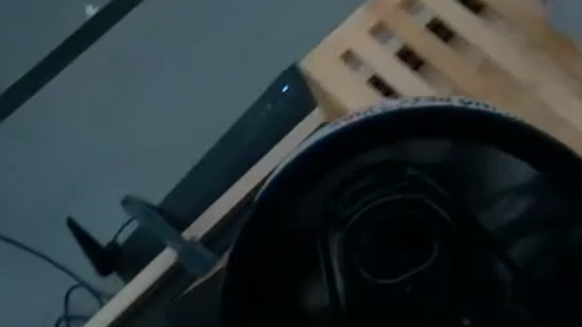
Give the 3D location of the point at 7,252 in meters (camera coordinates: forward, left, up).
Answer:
(1.487, 0.727, -0.235)

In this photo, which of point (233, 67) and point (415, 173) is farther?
point (233, 67)

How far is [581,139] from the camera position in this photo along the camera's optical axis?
0.279 metres

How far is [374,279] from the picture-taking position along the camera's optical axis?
2.83 inches

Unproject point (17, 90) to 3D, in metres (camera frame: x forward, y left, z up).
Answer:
(1.628, 0.759, 0.204)

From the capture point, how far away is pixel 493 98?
297 millimetres

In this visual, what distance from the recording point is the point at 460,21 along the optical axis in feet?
1.031

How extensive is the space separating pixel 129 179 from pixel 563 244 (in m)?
1.478

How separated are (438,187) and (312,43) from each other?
1.450m

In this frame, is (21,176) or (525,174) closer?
(525,174)

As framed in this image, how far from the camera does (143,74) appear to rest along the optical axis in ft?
5.124

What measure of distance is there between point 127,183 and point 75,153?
0.178m

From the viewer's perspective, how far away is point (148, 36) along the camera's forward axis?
1.596 m

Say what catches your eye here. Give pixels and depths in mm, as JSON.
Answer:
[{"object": "can", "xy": [438, 296], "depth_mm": 70}]

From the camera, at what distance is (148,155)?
1483 millimetres

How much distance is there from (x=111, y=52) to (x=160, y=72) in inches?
6.43

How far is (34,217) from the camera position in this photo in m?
1.501

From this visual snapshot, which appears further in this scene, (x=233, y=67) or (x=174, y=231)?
(x=233, y=67)
